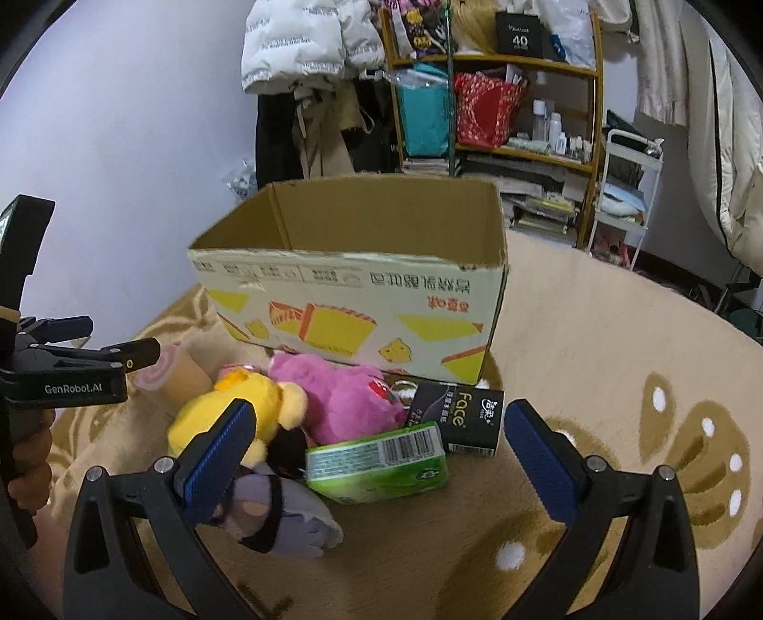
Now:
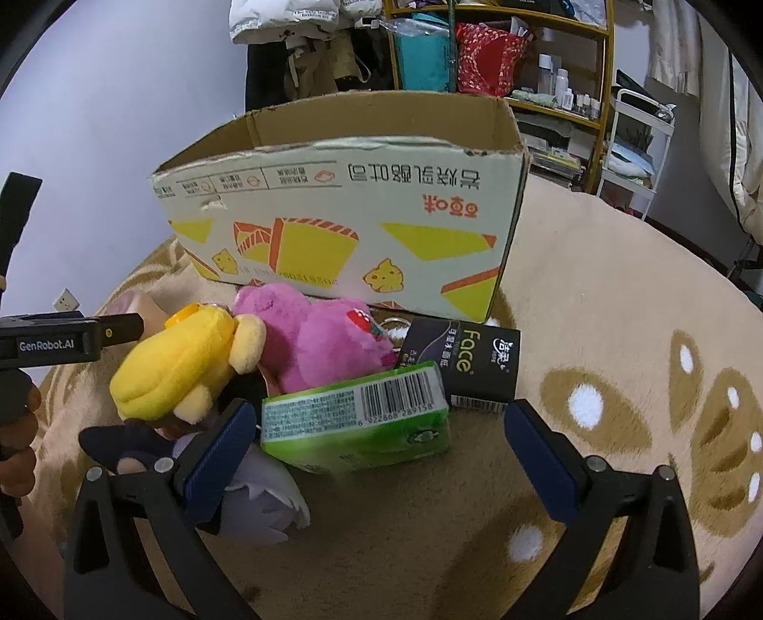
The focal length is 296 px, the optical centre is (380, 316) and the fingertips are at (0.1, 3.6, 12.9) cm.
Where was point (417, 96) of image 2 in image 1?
[421, 184]
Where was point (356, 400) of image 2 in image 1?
[379, 450]
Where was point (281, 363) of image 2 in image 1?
[315, 419]
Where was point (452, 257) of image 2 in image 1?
[449, 339]
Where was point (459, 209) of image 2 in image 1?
[455, 306]
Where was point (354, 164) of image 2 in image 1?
[375, 272]
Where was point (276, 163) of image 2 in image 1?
[311, 264]
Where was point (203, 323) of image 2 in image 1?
[256, 391]
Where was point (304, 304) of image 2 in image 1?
[332, 372]
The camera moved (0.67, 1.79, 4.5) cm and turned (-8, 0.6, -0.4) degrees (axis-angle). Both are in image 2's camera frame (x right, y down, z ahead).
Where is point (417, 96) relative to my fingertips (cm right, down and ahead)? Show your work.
In image 1: (421, 184)
Lens distortion: too large to triangulate
Estimated depth: about 18.9 cm
Right of the camera: about 3.1 cm
Down from the camera: about -17.9 cm
Offset = (right, down, depth) - fingertips = (3.1, -17.9, 18.9) - (0.1, 3.6, 12.9) = (3.0, -21.5, 6.0) cm
If I closed now, would that point be between the fingertips? no
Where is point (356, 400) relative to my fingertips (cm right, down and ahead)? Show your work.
In image 1: (379, 450)
Lens distortion: small
Without the rotation = (379, 450) rotated by (8, -0.6, 0.4) degrees = (375, 403)
Disparity in x = 375 - 356 = 19 px
Pixels from centre = 375 - 380 = -5 px
Depth = (focal length * move right - pixels from centre * move ahead) / disparity = (296 * 0.67 - (-5) * 4.5) / 19 = (198.32 - (-22.5)) / 19 = 220.82 / 19 = 11.6 cm
Right of the camera = (x - centre x) * depth / focal length = (356 - 380) * 11.6 / 296 = -0.9 cm
Down from the camera = (y - centre y) * depth / focal length = (400 - 316) * 11.6 / 296 = 3.3 cm
Offset = (right, down, depth) - fingertips = (-0.9, 3.3, 11.6) - (0.1, 3.6, 12.9) = (-1.0, -0.3, -1.3) cm
If I closed now, would that point be between the fingertips? yes
